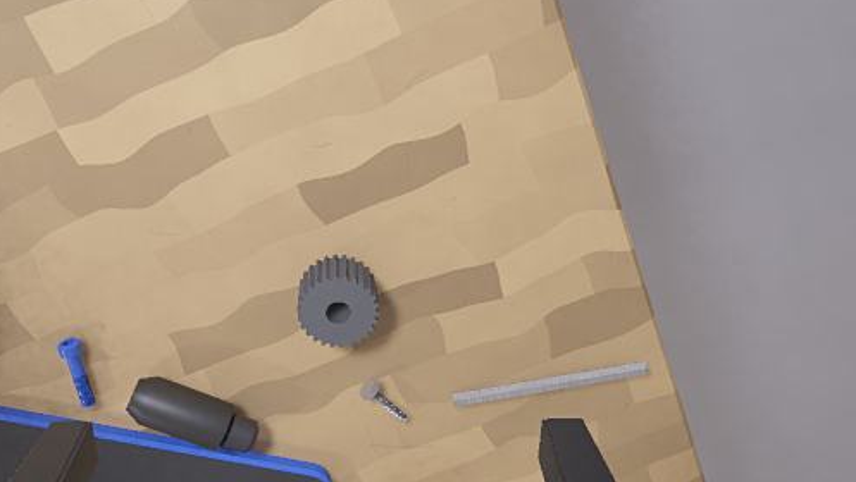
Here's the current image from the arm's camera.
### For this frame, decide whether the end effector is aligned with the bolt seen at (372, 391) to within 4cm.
No

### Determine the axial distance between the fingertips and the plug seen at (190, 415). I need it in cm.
14.0cm

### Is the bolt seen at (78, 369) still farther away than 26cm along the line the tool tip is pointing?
No

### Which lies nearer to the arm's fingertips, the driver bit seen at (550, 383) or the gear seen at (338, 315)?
The gear

